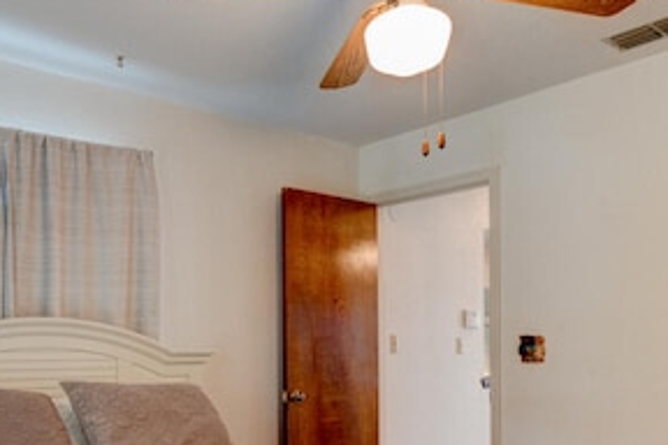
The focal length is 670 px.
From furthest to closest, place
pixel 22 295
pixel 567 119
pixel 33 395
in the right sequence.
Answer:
pixel 567 119 > pixel 22 295 > pixel 33 395

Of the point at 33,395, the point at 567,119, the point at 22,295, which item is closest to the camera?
the point at 33,395

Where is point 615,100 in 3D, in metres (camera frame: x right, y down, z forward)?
(1.19, -0.50, 3.34)

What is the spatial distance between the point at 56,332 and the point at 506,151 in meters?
2.37

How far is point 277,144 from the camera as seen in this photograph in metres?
3.92

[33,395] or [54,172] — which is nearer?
[33,395]

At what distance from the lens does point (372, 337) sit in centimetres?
409

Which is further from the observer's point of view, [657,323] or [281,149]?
[281,149]

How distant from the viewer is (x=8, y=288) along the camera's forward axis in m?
2.59

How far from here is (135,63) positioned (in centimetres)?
293

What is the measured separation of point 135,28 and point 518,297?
2192 millimetres

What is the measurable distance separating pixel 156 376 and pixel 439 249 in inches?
100

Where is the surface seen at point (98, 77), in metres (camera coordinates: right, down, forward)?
(-1.09, -0.66, 3.07)

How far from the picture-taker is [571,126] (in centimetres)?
346

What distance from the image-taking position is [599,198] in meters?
3.33

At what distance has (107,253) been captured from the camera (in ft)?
9.72

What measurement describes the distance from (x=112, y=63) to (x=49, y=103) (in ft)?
1.13

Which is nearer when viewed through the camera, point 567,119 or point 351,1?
point 351,1

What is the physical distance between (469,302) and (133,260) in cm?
261

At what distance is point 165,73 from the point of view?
3043 mm

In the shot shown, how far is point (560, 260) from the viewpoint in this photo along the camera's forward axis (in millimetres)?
3398

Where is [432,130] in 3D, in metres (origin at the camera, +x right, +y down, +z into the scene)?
(0.51, -0.48, 4.04)

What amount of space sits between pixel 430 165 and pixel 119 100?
5.76 ft
